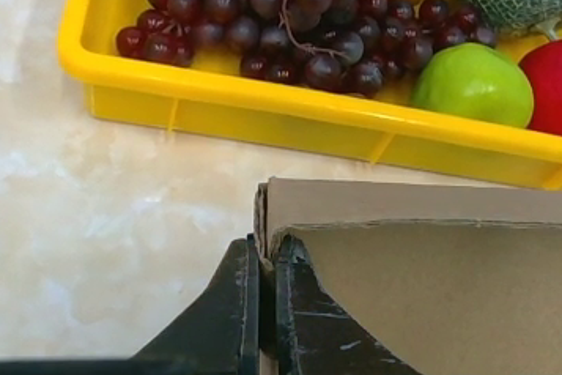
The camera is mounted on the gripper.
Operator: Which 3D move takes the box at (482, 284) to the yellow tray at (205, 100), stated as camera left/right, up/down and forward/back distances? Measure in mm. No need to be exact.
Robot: 92 to the left / 69 up / 145 forward
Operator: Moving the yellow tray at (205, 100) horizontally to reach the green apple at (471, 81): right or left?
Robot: right
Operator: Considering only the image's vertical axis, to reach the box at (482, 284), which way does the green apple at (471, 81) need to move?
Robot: down
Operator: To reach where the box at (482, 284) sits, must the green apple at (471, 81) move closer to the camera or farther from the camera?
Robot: closer
